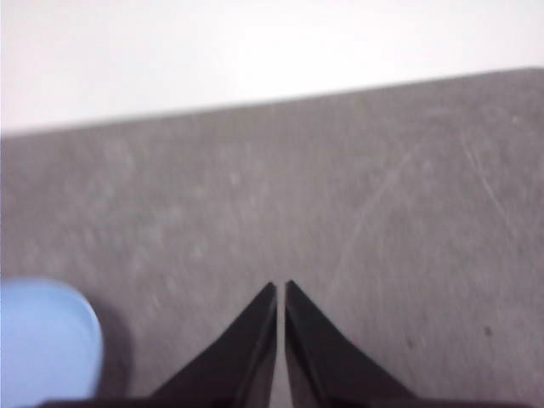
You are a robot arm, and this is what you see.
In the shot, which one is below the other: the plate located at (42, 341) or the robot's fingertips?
The plate located at (42, 341) appears below the robot's fingertips in the shot.

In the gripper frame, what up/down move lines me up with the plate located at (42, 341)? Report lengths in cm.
The up/down offset of the plate located at (42, 341) from the tool axis, in the gripper's own frame, is 12.7 centimeters down.

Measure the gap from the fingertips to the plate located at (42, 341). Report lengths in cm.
The straight-line distance between the gripper tips and the plate located at (42, 341) is 25.0 centimeters.

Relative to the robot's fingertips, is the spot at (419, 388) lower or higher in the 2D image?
In the 2D image, the spot at (419, 388) appears lower than the robot's fingertips.

